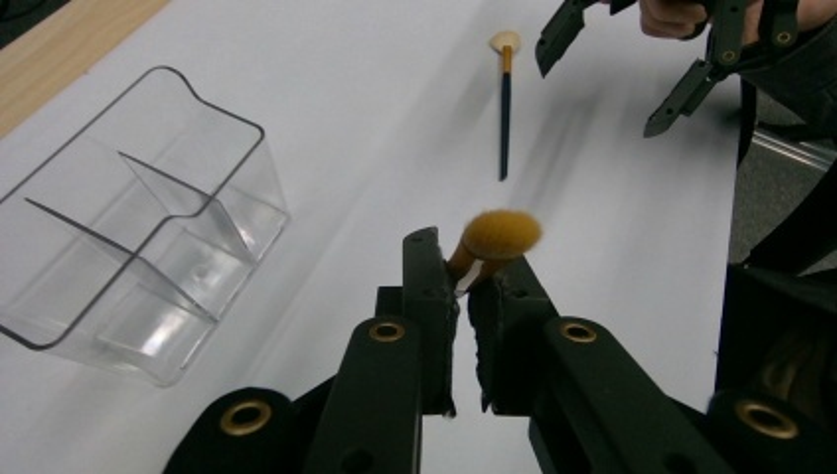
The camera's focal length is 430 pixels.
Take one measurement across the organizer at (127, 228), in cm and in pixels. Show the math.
True span ≈ 13.0 cm
Opposite edges: (49, 351), (214, 107)
Span in the image = √((214 − 49)² + (351 − 107)²) = 295 px
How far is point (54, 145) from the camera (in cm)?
29.7
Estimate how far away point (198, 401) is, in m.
0.232
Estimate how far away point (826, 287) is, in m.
0.370
